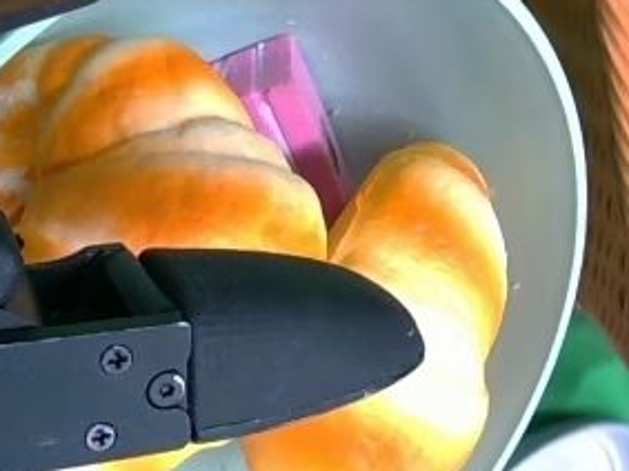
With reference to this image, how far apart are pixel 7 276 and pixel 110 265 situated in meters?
0.02

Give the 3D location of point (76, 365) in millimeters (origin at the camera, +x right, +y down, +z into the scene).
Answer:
(-30, 17, 108)

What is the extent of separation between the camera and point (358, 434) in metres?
0.19

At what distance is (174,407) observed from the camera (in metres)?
0.12

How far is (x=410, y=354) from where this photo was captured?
0.14 meters

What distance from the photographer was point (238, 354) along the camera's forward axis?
0.12 metres

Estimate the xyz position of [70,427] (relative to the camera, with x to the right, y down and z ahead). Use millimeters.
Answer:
(-32, 25, 111)

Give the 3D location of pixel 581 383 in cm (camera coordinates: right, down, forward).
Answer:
(12.7, 7.1, 44.7)

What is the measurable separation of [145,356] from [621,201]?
216 millimetres

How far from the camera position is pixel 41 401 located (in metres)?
0.11

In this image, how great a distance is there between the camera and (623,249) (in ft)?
1.04

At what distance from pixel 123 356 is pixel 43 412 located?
0.01m

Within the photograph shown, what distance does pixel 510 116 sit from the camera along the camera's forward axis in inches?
9.99

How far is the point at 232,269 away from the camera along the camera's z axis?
0.408 ft

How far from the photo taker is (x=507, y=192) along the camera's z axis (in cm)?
27.4
